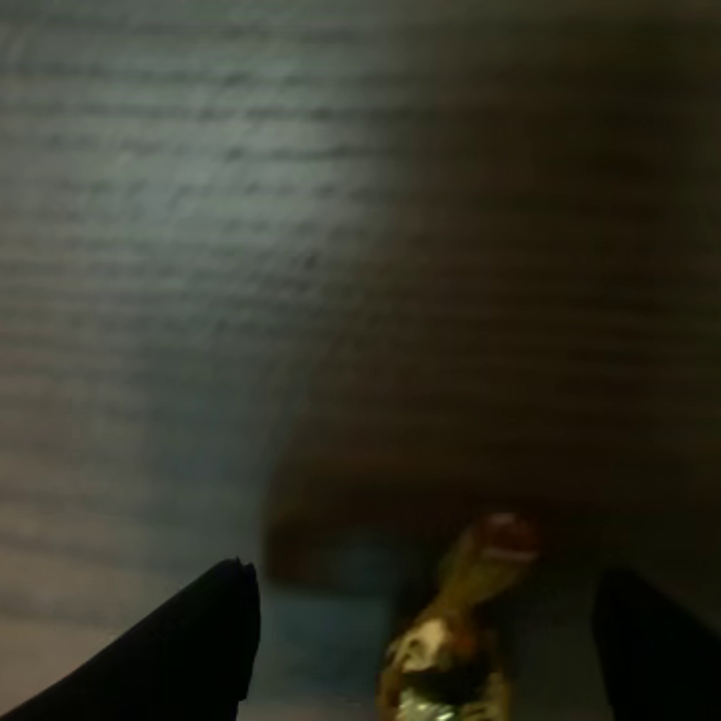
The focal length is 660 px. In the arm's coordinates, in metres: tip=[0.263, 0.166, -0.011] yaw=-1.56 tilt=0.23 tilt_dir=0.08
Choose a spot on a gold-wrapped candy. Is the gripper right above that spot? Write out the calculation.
Gold-wrapped candy: pixel (445, 683)
Going straight down, the gripper lands at: (437, 568)
Offset right in the image ~ 0.002 m
Offset up in the image ~ -0.013 m
Image right, in the arm's axes = (cos(yaw), sin(yaw)) = (cos(-1.56), sin(-1.56)) = (0.011, -1.000)
Image up, in the arm's axes = (-sin(yaw), cos(yaw)) = (1.000, 0.011)
Move = offset right * image right + offset up * image up = 0.002 * (0.011, -1.000) + (-0.013) * (1.000, 0.011) = (-0.013, -0.002) m
Target = tip + move = (0.263, 0.166) + (-0.013, -0.002) = (0.250, 0.164) m
Distance to move = sqrt((-0.013)**2 + (-0.002)**2) = 0.013 m
Lined up (within 0.02 m)? 0.013 < 0.02, so yes
